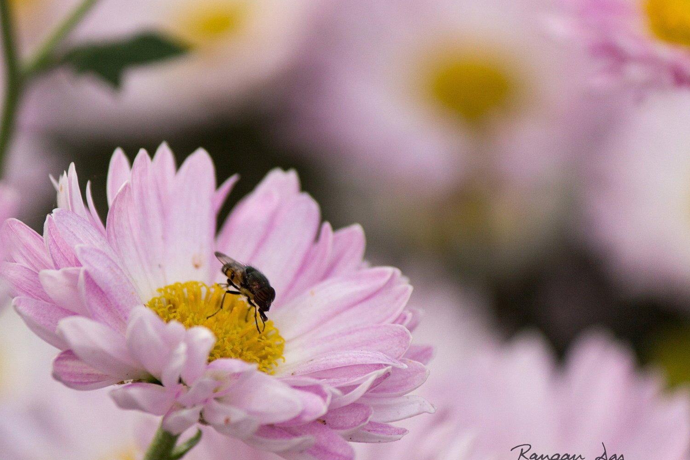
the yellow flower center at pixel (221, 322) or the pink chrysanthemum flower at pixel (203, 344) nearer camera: The pink chrysanthemum flower
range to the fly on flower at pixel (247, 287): 0.149m
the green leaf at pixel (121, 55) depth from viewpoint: 0.203m
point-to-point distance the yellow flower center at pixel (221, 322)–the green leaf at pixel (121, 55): 0.064m
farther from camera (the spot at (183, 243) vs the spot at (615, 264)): The spot at (615, 264)
